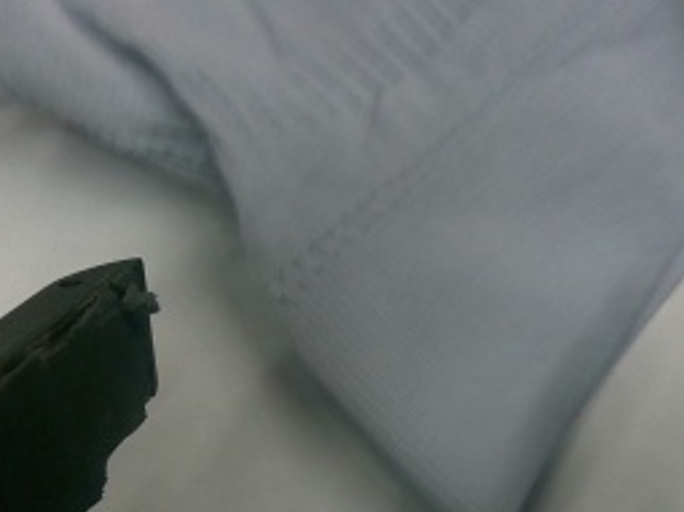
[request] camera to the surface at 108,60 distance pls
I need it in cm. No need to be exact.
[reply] 12 cm
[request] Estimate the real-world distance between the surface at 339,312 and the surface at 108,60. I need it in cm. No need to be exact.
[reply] 7 cm
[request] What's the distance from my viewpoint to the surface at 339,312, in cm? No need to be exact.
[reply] 11 cm
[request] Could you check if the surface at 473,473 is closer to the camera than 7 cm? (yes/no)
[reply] No
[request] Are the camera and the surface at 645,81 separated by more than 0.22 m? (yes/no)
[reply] No
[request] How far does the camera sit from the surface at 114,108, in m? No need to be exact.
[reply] 0.12 m
